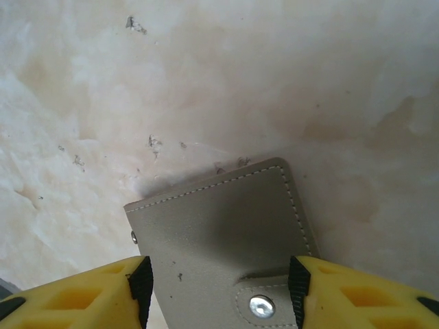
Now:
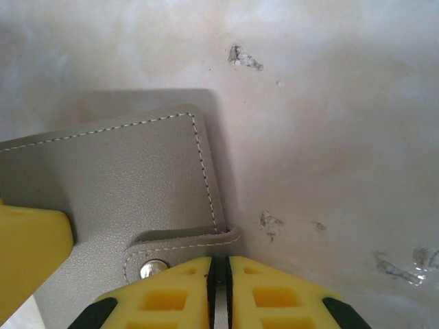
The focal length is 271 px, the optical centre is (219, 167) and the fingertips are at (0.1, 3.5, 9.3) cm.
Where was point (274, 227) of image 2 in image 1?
[157, 147]
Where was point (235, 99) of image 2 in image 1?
[132, 55]
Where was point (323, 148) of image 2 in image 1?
[182, 88]
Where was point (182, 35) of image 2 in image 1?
[100, 9]
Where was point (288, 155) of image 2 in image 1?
[162, 94]
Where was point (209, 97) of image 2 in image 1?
[117, 53]
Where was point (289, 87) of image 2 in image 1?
[162, 45]
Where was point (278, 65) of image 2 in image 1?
[155, 30]
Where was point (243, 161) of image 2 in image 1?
[137, 99]
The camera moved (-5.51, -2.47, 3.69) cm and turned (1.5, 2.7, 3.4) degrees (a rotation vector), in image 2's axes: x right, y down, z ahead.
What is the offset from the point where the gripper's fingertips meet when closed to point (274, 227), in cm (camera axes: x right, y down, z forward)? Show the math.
Same point in image 1: (157, 147)
Lens distortion: small
Without the rotation = (157, 147) rotated by (-1.5, -2.7, -3.4) degrees = (143, 158)
Disparity in x = 143 − 274 = -131 px
Pixels from centre = 143 − 219 = -76 px
Depth = (focal length × move right − pixels from centre × move ahead) ÷ disparity = (271 × (-5.51) − (-76) × 3.69) ÷ (-131) = (-1493.21 − (-280.44)) ÷ (-131) = -1212.77 ÷ (-131) = 9.3 cm
Right of the camera = (x − centre x) × depth ÷ focal length = (274 − 219) × 9.3 ÷ 271 = 1.9 cm
Down from the camera = (y − centre y) × depth ÷ focal length = (227 − 167) × 9.3 ÷ 271 = 2.1 cm
From the fingertips = (right, down, depth) − fingertips = (1.9, 2.1, 9.3) − (0.1, 3.5, 9.3) = (1.8, -1.4, 0.0) cm
Between the fingers? maybe
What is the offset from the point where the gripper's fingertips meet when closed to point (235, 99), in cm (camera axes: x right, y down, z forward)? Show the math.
Same point in image 1: (132, 55)
Lens distortion: small
Without the rotation = (132, 55) rotated by (-1.5, -2.7, -3.4) degrees = (112, 67)
Disparity in x = 112 − 235 = -123 px
Pixels from centre = 112 − 219 = -107 px
Depth = (focal length × move right − pixels from centre × move ahead) ÷ disparity = (271 × (-5.51) − (-107) × 3.69) ÷ (-123) = (-1493.21 − (-394.83)) ÷ (-123) = -1098.38 ÷ (-123) = 8.9 cm
Right of the camera = (x − centre x) × depth ÷ focal length = (235 − 219) × 8.9 ÷ 271 = 0.5 cm
Down from the camera = (y − centre y) × depth ÷ focal length = (99 − 167) × 8.9 ÷ 271 = -2.2 cm
From the fingertips = (right, down, depth) − fingertips = (0.5, -2.2, 8.9) − (0.1, 3.5, 9.3) = (0.4, -5.7, -0.4) cm
Between the fingers? no
